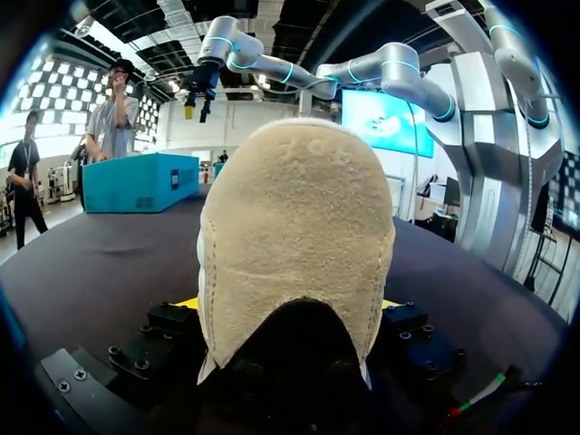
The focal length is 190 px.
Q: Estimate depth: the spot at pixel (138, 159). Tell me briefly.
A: The spot at pixel (138, 159) sits 325 millimetres from the camera.
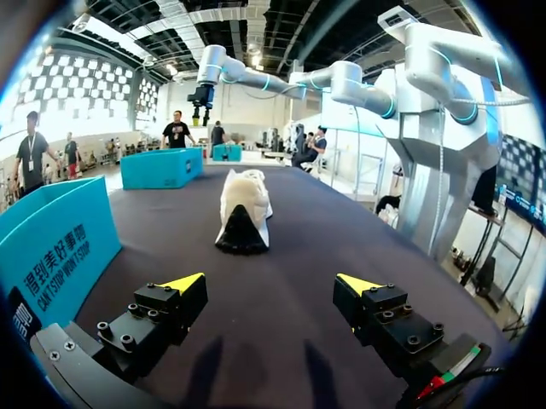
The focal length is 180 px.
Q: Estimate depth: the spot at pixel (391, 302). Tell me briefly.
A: The spot at pixel (391, 302) sits 61 millimetres from the camera.
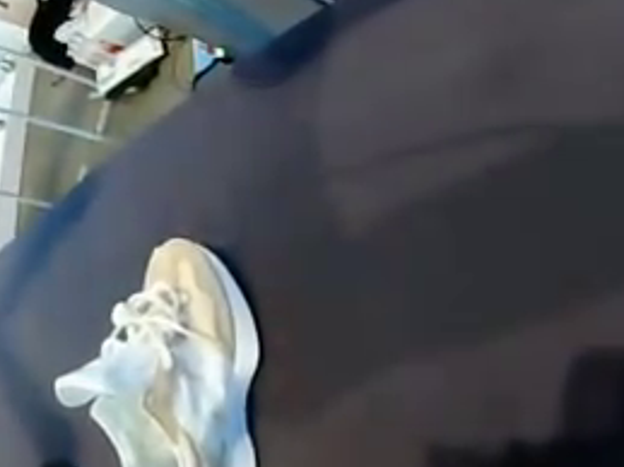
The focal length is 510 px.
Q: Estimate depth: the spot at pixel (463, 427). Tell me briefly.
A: The spot at pixel (463, 427) sits 333 millimetres from the camera.
